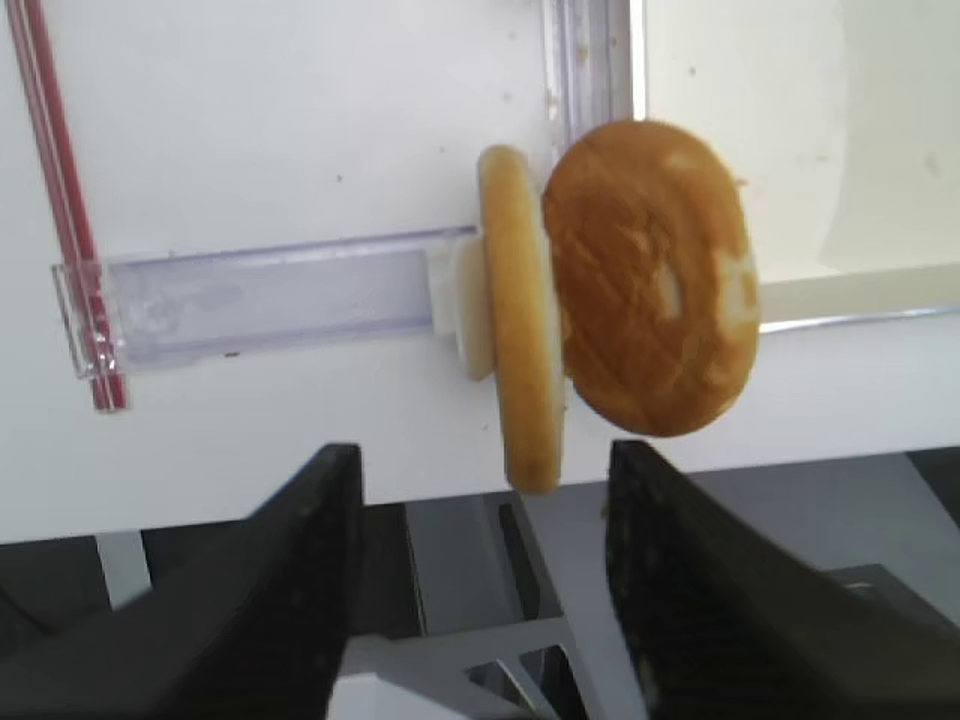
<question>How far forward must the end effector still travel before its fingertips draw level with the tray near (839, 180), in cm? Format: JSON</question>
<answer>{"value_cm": 15.1}</answer>
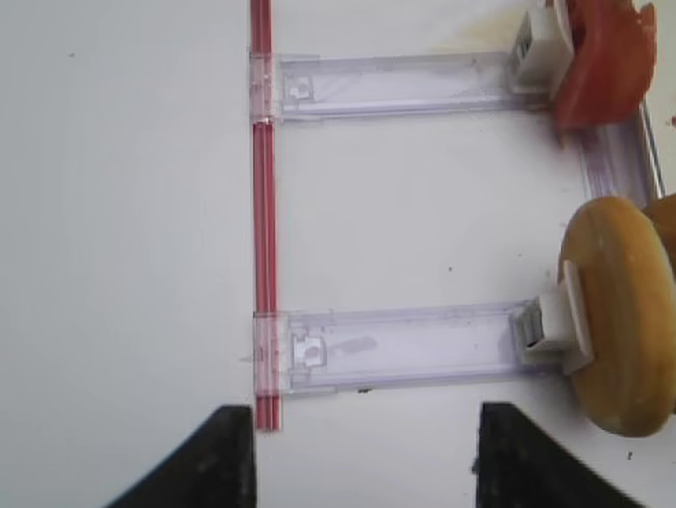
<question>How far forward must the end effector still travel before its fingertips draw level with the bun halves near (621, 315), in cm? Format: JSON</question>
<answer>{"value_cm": 11.0}</answer>
